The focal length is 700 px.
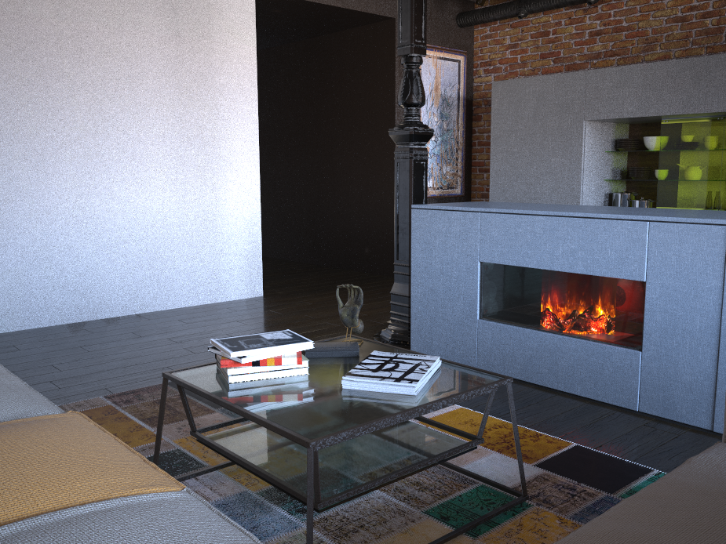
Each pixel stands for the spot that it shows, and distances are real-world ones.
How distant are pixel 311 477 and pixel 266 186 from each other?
695 centimetres

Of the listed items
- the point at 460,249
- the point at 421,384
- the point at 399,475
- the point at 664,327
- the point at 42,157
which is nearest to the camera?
the point at 399,475

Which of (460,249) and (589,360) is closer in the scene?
(589,360)

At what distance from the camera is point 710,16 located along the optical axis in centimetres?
538

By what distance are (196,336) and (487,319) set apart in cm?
189

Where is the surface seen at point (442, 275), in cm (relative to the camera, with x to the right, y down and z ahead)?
(42, 2, 370)

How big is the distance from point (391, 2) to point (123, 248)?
3.32m

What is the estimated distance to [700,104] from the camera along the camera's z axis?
482cm

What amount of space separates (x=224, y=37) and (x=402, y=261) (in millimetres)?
2430

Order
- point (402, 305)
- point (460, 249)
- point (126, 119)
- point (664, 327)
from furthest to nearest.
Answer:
point (126, 119) → point (402, 305) → point (460, 249) → point (664, 327)

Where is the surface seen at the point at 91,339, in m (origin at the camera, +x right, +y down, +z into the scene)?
(-1.67, 0.42, 4.31)

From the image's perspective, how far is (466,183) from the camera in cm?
730

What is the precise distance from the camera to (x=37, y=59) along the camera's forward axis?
4.48 m

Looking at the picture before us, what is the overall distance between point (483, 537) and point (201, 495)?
2.92ft

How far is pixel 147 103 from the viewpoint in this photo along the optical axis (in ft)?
16.3

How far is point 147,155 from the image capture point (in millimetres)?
5016

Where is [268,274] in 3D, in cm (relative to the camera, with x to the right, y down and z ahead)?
(-94, 3, 698)

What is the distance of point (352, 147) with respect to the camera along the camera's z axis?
23.1ft

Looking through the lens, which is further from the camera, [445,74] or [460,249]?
[445,74]

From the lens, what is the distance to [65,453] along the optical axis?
61.9 inches

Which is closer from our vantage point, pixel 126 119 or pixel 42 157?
pixel 42 157

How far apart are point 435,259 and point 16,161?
9.08 ft

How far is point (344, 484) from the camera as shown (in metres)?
1.85
